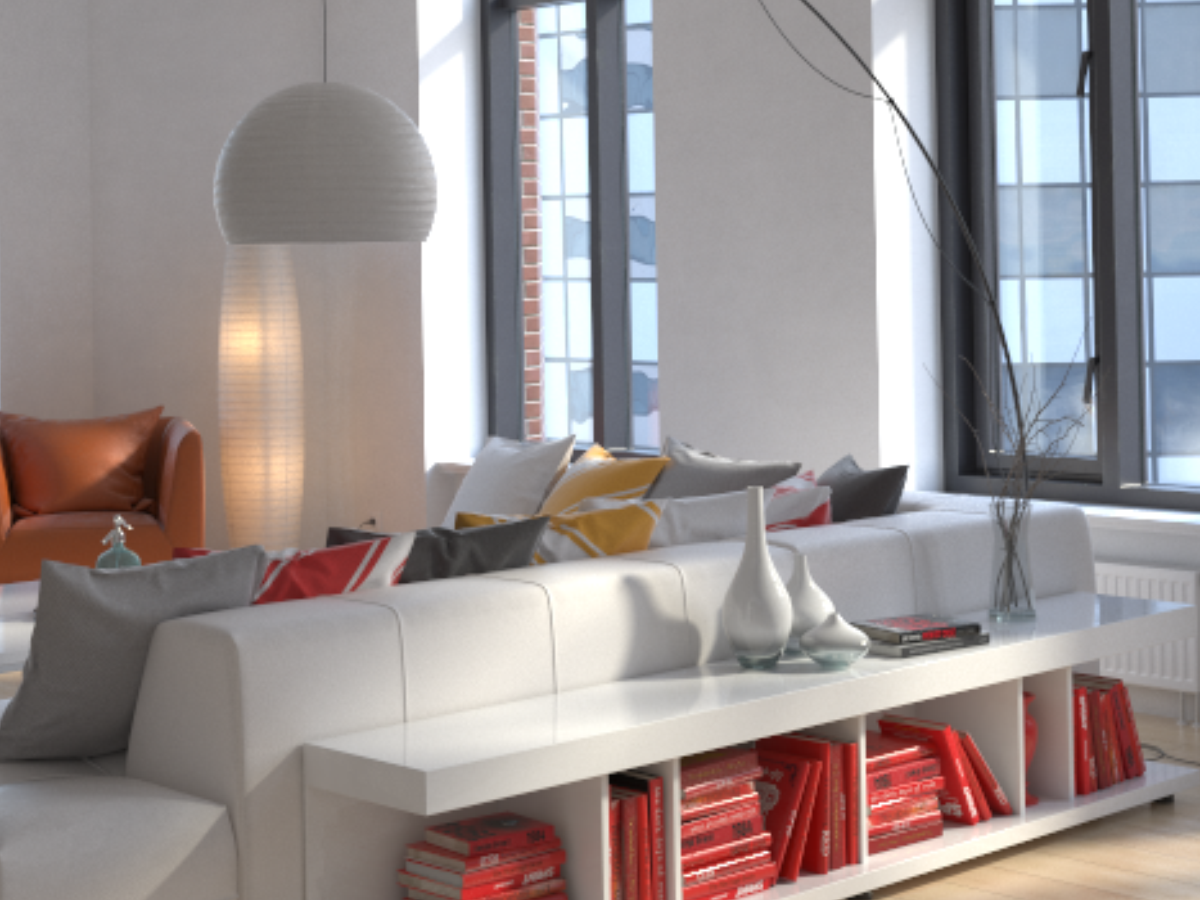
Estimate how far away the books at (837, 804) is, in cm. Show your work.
Edges: (830, 739), (833, 868)
True span: about 28.6 cm
Span in pixels = sqrt((833 - 830)^2 + (868 - 739)^2) = 129 px
Focal length: about 2280 px
Distance from the camera = focal length * true span / span in pixels = 2280 * 28.6 / 129 = 505.5 cm
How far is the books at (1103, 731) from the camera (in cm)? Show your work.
Edges: (1092, 673), (1094, 791)
True span: about 29.7 cm
Span in pixels = sqrt((1094 - 1092)^2 + (791 - 673)^2) = 118 px
Distance from the camera = focal length * true span / span in pixels = 2280 * 29.7 / 118 = 573.9 cm
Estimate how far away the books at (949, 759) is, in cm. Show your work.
Edges: (894, 716), (974, 825)
True span: about 31.4 cm
Span in pixels = sqrt((974 - 894)^2 + (825 - 716)^2) = 135 px
Distance from the camera = focal length * true span / span in pixels = 2280 * 31.4 / 135 = 530.3 cm
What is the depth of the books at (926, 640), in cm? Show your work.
Edges: (868, 641), (984, 628)
True span: about 27.3 cm
Span in pixels = sqrt((984 - 868)^2 + (641 - 628)^2) = 117 px
Distance from the camera = focal length * true span / span in pixels = 2280 * 27.3 / 117 = 532.0 cm
